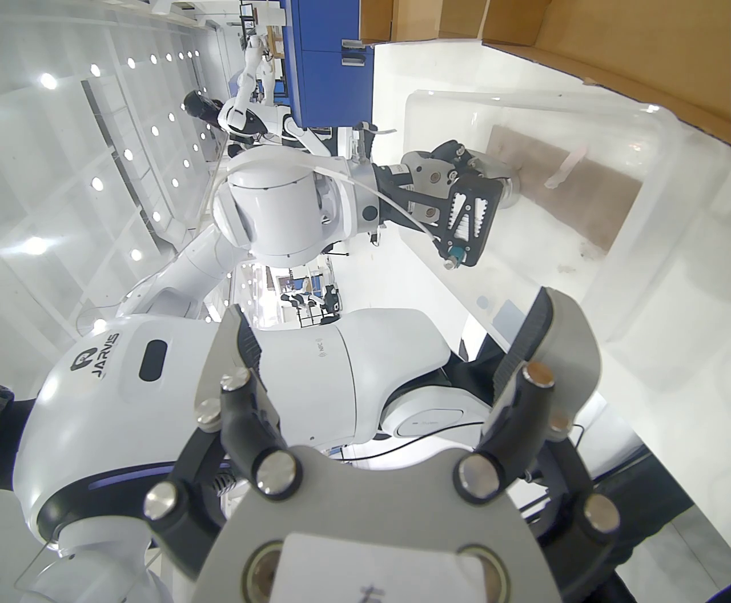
> Give me the depth of the spot at pixel (208, 73). In metres, please. Tell me briefly.
Maybe 5.86 metres.
> Along the viewing direction, how far away is the spot at pixel (145, 12)? In metres, please. Tell me briefly.
The depth is 4.04 metres.
> Camera distance of the spot at pixel (558, 151)? In metres, please. Tell me briefly.
0.27 metres from the camera.
> How far back from the lens is the spot at pixel (361, 34)? In metres, please. Tell me briefly.
Maybe 0.51 metres.
> How far away from the viewer does the spot at pixel (107, 178) sit? In metres, please. Tell me briefly.
About 3.78 metres from the camera.
> Let me check the distance from the spot at pixel (107, 178) to the spot at pixel (145, 12). In metres, please. Tell me briefly.
About 3.13 metres apart.
> How much distance lies between the spot at pixel (665, 123) and the spot at pixel (361, 34), point to point? In metres, please. Tell me briefly.
My estimate is 0.56 metres.
> Which is at a greater distance from the camera, the spot at pixel (665, 123) or the spot at pixel (130, 138)? Tell me briefly.
Probably the spot at pixel (130, 138).
